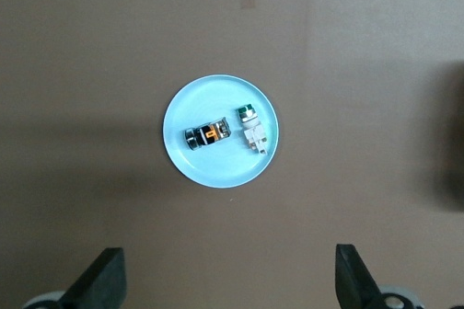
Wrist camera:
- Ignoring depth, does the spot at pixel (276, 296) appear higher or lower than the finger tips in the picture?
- lower
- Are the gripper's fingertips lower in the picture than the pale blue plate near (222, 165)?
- yes
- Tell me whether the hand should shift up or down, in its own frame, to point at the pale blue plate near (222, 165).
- down
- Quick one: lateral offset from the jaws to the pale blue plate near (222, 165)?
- left 5 cm
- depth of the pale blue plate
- about 59 cm
